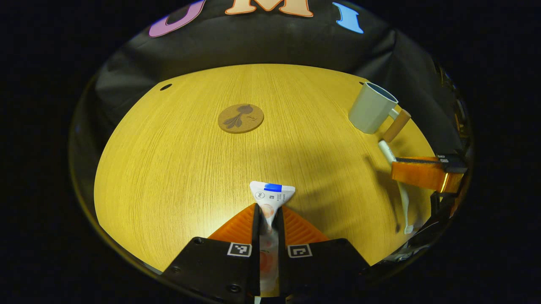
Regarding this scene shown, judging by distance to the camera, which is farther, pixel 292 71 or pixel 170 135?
pixel 292 71

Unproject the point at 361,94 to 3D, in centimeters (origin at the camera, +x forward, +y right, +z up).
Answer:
(18.6, 16.9, 12.9)

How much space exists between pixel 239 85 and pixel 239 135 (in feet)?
0.675

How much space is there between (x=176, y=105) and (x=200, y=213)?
0.298 metres

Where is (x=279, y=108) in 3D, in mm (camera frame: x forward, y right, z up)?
(256, 19, 107)

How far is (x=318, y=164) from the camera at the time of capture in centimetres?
18.8

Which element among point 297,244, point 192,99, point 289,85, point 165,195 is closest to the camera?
point 297,244

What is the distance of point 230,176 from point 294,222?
10.4cm

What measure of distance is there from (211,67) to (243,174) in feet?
1.843

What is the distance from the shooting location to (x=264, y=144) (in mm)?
203

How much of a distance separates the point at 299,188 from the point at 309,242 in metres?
0.093

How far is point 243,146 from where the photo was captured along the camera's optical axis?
0.199 metres

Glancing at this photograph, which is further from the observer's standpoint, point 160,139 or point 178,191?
point 160,139

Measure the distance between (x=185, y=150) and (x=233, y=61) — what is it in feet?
1.619

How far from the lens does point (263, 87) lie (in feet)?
1.010

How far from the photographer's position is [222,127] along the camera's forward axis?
8.46 inches

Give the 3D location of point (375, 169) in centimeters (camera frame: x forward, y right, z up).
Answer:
(18.5, 18.6, -2.8)

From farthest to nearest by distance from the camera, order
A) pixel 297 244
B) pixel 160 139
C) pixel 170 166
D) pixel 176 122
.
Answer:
pixel 176 122 → pixel 160 139 → pixel 170 166 → pixel 297 244

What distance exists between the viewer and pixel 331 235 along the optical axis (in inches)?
5.08

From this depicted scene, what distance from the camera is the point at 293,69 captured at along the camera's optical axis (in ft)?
1.367

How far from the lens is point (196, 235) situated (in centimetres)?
12.1

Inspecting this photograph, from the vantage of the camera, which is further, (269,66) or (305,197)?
(269,66)

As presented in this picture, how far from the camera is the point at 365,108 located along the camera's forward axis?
18.9 cm
